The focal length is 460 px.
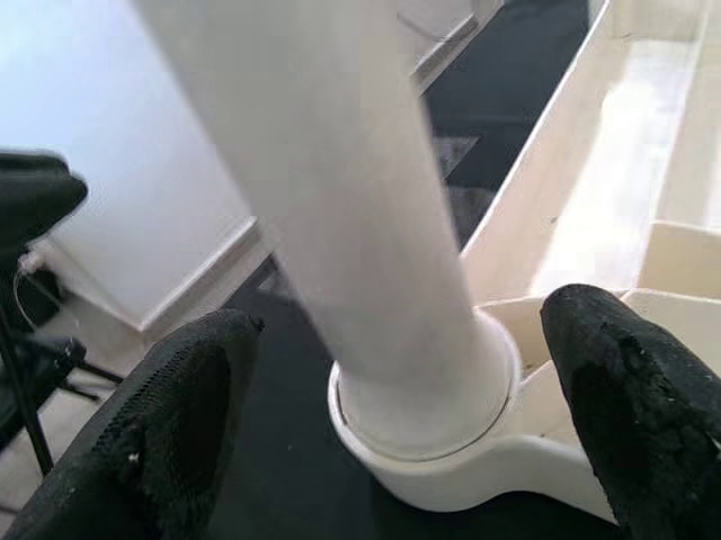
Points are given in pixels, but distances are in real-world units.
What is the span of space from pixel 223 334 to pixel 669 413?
0.233 ft

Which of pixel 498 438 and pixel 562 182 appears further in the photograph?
pixel 562 182

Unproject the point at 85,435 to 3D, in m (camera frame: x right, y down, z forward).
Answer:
(-0.037, 0.022, 0.061)

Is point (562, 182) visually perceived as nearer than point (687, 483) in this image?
No

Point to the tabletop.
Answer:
(299, 450)

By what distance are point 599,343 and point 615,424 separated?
0.042 ft

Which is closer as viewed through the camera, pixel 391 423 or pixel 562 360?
pixel 562 360

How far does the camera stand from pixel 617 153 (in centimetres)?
31.8

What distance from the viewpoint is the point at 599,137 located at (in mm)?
337

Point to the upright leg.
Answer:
(372, 225)

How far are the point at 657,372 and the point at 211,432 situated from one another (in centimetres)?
6.9

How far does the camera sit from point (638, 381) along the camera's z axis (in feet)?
0.220

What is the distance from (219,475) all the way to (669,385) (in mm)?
72

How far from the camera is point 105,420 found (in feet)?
0.203

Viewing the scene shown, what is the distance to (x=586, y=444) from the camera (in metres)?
0.086

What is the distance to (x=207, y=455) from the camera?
7.5 centimetres

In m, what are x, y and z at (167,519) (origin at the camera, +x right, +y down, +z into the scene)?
(-0.028, 0.036, 0.065)

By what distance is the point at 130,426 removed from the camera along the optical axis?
0.061 m

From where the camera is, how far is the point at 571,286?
9.6 cm
